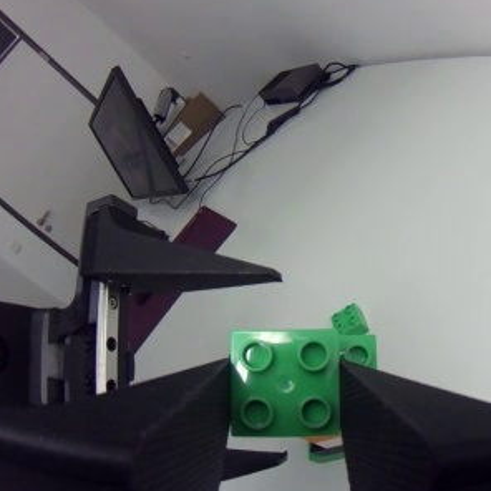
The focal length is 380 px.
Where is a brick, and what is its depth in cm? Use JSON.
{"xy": [291, 382], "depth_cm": 10.4}
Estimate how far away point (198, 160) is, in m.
1.303
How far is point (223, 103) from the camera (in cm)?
201.7
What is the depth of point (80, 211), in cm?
245.5
